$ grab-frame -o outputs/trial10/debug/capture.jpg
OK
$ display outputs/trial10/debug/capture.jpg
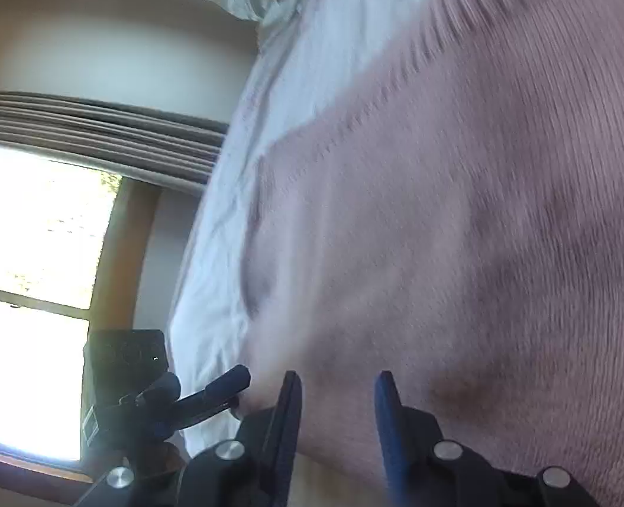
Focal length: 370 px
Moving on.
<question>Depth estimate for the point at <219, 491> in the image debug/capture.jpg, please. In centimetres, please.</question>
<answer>It's about 6.2 cm away.</answer>
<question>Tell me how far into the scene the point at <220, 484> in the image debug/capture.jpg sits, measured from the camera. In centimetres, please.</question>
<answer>6.5 cm, roughly.</answer>
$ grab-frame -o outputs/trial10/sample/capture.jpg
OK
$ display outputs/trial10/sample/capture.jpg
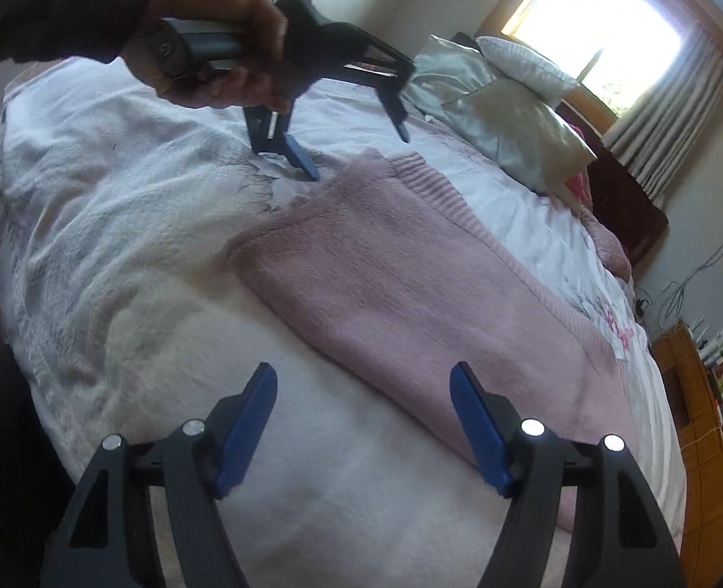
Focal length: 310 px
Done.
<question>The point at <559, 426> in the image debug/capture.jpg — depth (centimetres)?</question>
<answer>Roughly 7.7 cm from the viewpoint.</answer>
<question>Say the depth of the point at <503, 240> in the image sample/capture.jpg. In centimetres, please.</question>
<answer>39.7 cm.</answer>
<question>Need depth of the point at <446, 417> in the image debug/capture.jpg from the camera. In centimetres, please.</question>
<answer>It's roughly 11.9 cm from the lens.</answer>
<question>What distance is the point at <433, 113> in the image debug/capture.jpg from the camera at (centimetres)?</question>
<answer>16.7 cm, roughly.</answer>
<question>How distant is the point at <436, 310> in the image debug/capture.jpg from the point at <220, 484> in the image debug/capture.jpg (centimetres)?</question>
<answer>Around 10.5 cm, point to point.</answer>
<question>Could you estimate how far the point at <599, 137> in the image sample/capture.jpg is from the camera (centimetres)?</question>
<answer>About 119.6 cm from the camera.</answer>
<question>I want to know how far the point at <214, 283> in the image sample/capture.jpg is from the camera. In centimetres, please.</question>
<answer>16.1 cm from the camera.</answer>
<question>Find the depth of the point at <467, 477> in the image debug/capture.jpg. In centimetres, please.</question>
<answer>Around 6.1 cm.</answer>
